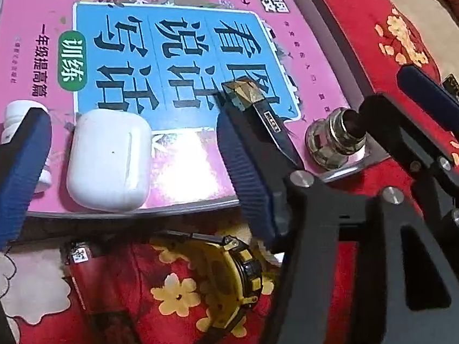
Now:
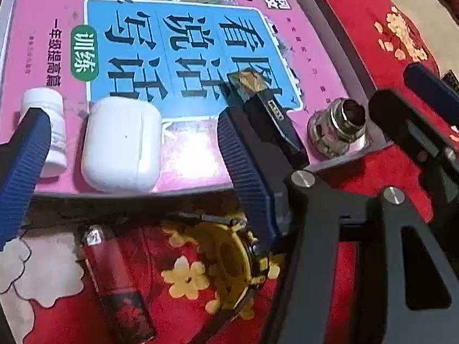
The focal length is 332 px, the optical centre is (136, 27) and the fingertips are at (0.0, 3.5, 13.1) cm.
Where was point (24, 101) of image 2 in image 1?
[8, 113]
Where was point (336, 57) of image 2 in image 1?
[335, 63]
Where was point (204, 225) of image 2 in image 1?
[195, 243]
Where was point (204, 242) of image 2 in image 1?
[195, 259]
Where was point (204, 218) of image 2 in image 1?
[195, 236]
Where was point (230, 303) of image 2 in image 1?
[221, 321]
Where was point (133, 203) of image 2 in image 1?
[120, 220]
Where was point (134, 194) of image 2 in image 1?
[121, 212]
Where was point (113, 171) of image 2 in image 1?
[100, 188]
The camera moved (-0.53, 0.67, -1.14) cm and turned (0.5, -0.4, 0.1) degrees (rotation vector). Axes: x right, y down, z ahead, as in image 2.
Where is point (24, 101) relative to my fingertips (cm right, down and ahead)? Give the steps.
Same point in image 1: (8, 113)
Lens distortion: too large to triangulate
Depth ≈ 17.7 cm
Right of the camera ≈ -6.3 cm
Down from the camera ≈ 4.2 cm
Offset = (right, down, depth) - fingertips = (-6.3, 4.2, 17.7) - (0.0, 3.5, 13.1) = (-6.3, 0.7, 4.6) cm
Between the fingers? no
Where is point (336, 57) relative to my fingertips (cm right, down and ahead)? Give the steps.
Same point in image 1: (335, 63)
Lens distortion: too large to triangulate
Depth ≈ 27.4 cm
Right of the camera ≈ 19.0 cm
Down from the camera ≈ 2.9 cm
Offset = (right, down, depth) - fingertips = (19.0, 2.9, 27.4) - (0.0, 3.5, 13.1) = (19.0, -0.6, 14.3) cm
Between the fingers? no
